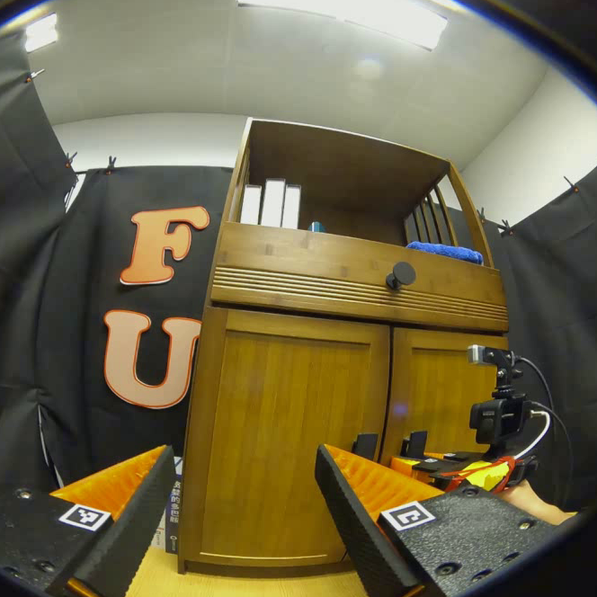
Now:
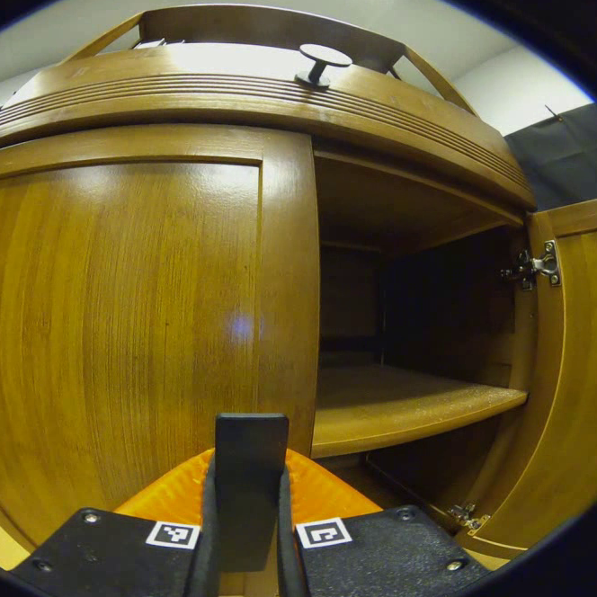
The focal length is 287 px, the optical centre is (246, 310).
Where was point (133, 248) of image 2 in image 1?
[325, 377]
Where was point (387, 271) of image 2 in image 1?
hidden
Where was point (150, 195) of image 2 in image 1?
[330, 357]
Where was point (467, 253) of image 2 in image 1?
hidden
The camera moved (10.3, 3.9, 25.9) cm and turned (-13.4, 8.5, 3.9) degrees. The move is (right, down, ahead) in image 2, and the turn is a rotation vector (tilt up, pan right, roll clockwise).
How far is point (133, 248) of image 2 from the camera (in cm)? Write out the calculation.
Same point in image 1: (325, 377)
Lens distortion: too large to triangulate
Estimated depth: about 12.3 cm
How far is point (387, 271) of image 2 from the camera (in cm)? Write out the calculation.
Same point in image 1: hidden, so can't triangulate
Estimated depth: about 49.5 cm
